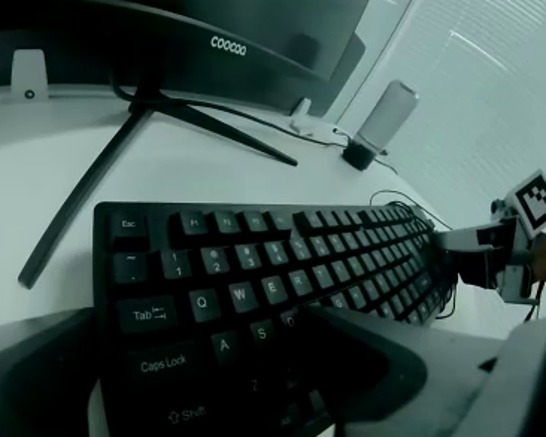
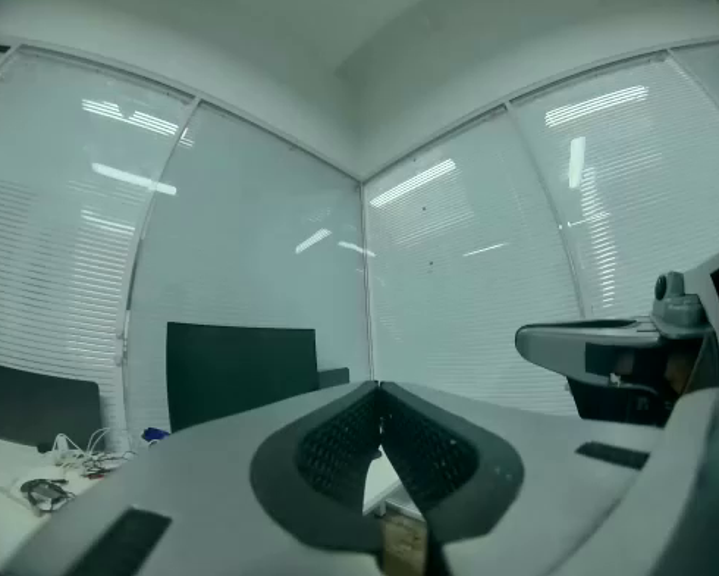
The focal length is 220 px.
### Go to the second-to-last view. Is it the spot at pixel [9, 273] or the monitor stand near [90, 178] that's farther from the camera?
monitor stand near [90, 178]

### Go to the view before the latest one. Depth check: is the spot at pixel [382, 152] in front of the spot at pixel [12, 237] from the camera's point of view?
No.

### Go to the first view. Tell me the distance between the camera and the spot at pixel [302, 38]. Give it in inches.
8.4

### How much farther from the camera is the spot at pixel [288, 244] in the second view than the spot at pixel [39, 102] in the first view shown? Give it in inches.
41.6

